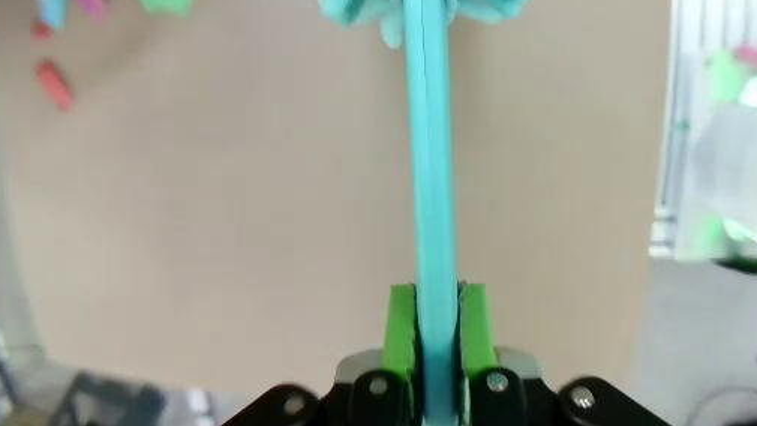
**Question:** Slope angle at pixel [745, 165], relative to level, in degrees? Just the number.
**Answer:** 86

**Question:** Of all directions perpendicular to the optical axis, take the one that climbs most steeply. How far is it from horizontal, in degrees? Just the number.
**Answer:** 20

